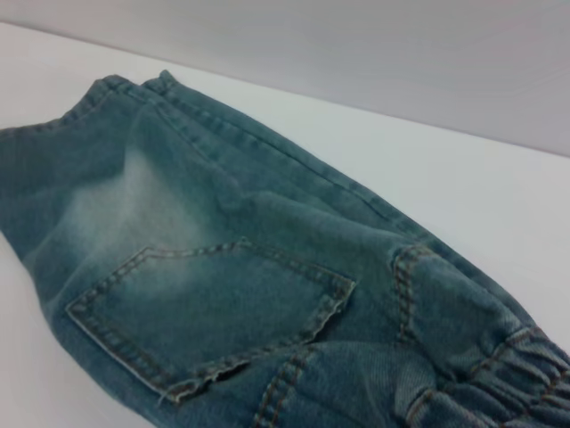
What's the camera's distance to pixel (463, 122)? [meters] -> I'd estimate 0.398 meters.
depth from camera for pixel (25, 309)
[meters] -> Roughly 0.353 meters.
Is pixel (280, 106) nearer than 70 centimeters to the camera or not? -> Yes.
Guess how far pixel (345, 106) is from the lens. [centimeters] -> Maybe 45.4 centimeters.
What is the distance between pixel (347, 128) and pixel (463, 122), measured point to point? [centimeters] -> Estimated: 8.8 centimeters.
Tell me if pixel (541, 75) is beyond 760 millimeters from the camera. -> No.
